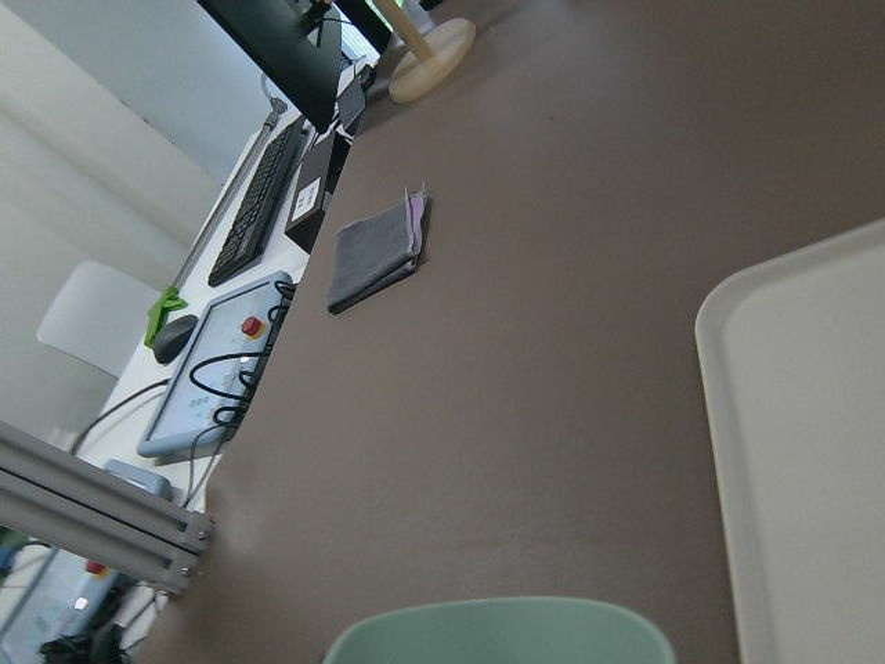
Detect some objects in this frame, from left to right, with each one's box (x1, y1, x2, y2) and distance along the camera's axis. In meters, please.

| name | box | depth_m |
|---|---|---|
| black box | [285, 133, 350, 253] | 0.968 |
| folded gray cloth | [328, 191, 426, 314] | 0.648 |
| wooden stand | [375, 0, 476, 102] | 0.956 |
| white tray | [696, 220, 885, 664] | 0.348 |

